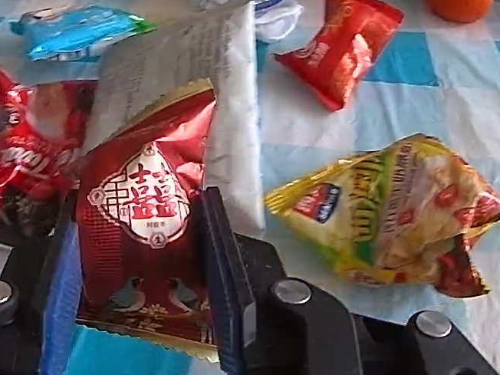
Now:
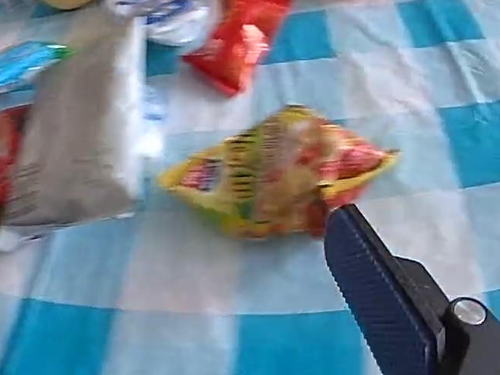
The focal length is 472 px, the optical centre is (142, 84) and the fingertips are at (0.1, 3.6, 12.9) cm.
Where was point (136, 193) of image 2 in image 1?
[258, 221]
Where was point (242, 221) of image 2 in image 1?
[358, 262]
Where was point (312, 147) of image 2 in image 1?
[449, 187]
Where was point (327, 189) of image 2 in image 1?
[464, 238]
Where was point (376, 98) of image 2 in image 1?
[483, 140]
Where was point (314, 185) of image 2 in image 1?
[454, 233]
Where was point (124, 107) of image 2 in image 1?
[240, 107]
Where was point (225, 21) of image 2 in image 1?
[331, 25]
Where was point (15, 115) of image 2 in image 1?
[75, 90]
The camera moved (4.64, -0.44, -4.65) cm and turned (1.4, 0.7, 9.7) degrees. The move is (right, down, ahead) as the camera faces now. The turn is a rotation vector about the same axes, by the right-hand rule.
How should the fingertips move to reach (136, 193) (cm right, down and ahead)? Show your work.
Match in image 1: (258, 221)
Lens distortion: small
Without the rotation = (258, 221) rotated by (-1.4, -0.7, -9.7) degrees = (275, 212)
Disparity in x = 275 - 136 = 139 px
Pixels from centre = 275 - 142 = 133 px
Depth = (focal length * move right - pixels from centre * move ahead) / disparity = (472 * 4.64 - 133 * (-4.65)) / 139 = (2190.08 - (-618.45)) / 139 = 2808.53 / 139 = 20.2 cm
Right of the camera = (x - centre x) * depth / focal length = (136 - 142) * 20.2 / 472 = -0.3 cm
Down from the camera = (y - centre y) * depth / focal length = (193 - 84) * 20.2 / 472 = 4.7 cm
Offset = (right, down, depth) - fingertips = (-0.3, 4.7, 20.2) - (0.1, 3.6, 12.9) = (-0.4, 1.1, 7.3) cm
Is that point where the fingertips would close? no
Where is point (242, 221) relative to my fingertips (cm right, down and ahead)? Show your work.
Match in image 1: (358, 262)
Lens distortion: too large to triangulate
Estimated depth ≈ 20.4 cm
Right of the camera ≈ 4.5 cm
Down from the camera ≈ 6.2 cm
Offset = (right, down, depth) - fingertips = (4.5, 6.2, 20.4) - (0.1, 3.6, 12.9) = (4.4, 2.6, 7.5) cm
Is that point where the fingertips would close? no
